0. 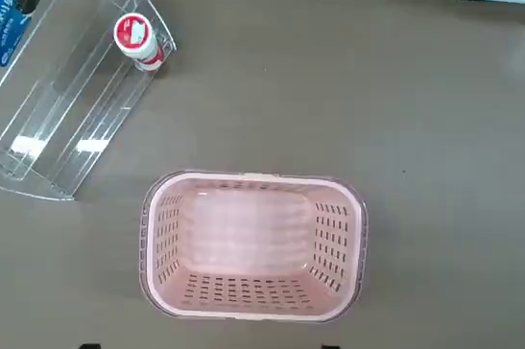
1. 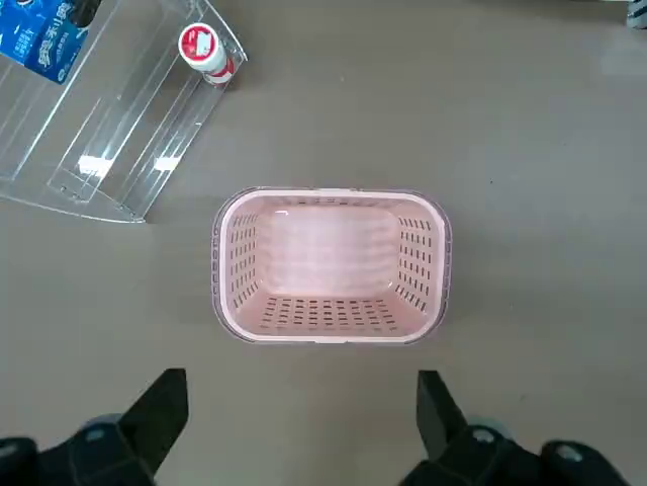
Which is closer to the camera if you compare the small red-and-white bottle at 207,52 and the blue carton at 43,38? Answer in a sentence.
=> The blue carton sits closer.
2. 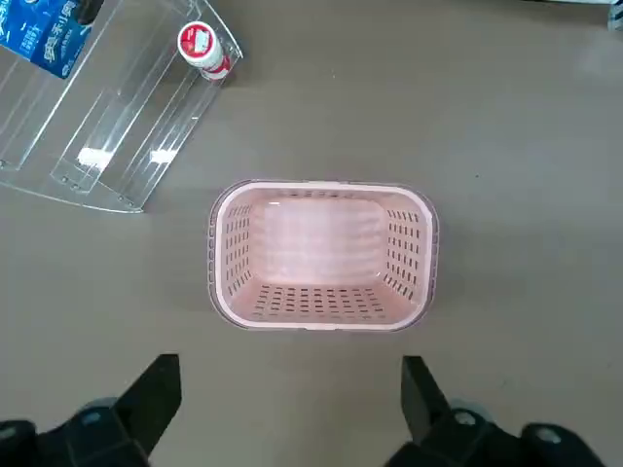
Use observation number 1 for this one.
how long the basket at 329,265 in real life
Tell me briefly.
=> Estimated 30.1 cm.
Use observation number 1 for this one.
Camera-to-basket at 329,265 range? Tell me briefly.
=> Around 66.7 cm.
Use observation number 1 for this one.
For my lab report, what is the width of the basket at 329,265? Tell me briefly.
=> Looks like 19.8 cm.
